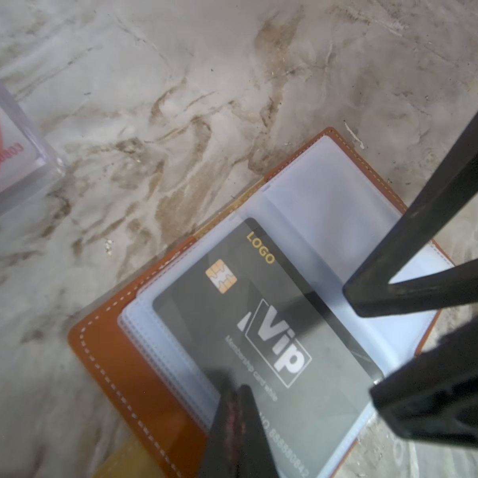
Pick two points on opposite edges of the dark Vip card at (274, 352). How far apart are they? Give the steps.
True size ~ 8.6 cm
Opposite edges: (198, 261), (344, 435)
Size in the image = sqrt((344 - 198)**2 + (435 - 261)**2) = 227 px
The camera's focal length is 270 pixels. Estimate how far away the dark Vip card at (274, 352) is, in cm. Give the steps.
Depth = focal length * true size / size in the image = 270 * 8.6 / 227 = 10.2 cm
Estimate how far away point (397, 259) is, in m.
0.091
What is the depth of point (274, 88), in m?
0.153
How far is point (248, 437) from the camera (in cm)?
7.0
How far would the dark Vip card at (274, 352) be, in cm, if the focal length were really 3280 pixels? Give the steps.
Depth = focal length * true size / size in the image = 3280 * 8.6 / 227 = 124.3 cm
